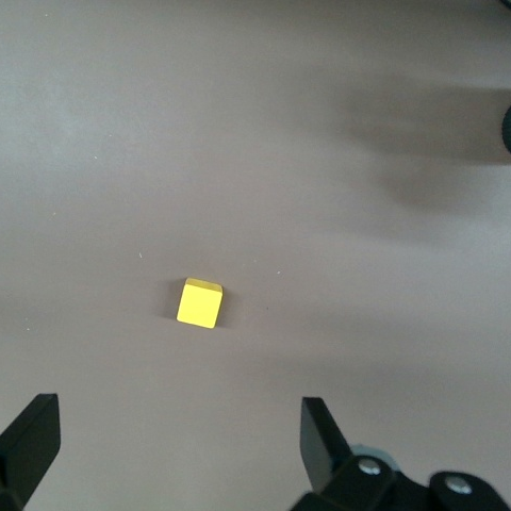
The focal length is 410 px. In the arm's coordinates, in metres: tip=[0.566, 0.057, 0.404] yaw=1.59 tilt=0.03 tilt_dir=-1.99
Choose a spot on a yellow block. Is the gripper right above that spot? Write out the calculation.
Yellow block: at (200, 300)
Where the gripper would land: (207, 269)
Offset right in the image: about -0.009 m
Offset up in the image: about -0.036 m
Image right, in the arm's axes = (cos(yaw), sin(yaw)) = (cos(1.59), sin(1.59)) = (-0.019, 1.000)
Image up, in the arm's axes = (-sin(yaw), cos(yaw)) = (-1.000, -0.019)
Move = offset right * image right + offset up * image up = -0.009 * (-0.019, 1.000) + (-0.036) * (-1.000, -0.019) = (0.036, -0.008) m
Goal = tip + move = (0.566, 0.057) + (0.036, -0.008) = (0.602, 0.049) m
Distance to move = sqrt(0.036^2 + (-0.008)^2) = 0.037 m
Lined up (within 0.02 m)? 0.037 >= 0.02, so no
